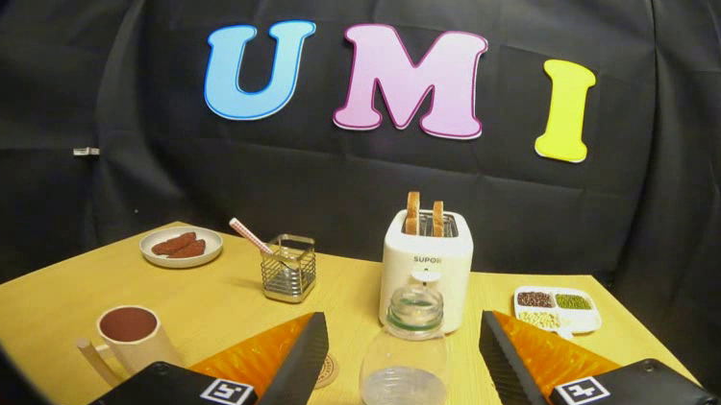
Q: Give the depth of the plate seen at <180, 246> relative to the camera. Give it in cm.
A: I'd estimate 63.0 centimeters.
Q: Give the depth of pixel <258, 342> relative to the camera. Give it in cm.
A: I'd estimate 11.5 centimeters.
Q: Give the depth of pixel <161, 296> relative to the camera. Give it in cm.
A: I'd estimate 45.2 centimeters.
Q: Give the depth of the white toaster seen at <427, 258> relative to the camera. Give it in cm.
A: I'd estimate 37.3 centimeters.
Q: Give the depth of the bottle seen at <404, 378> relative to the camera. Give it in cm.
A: I'd estimate 14.2 centimeters.
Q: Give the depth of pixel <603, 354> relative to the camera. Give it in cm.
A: I'd estimate 29.7 centimeters.
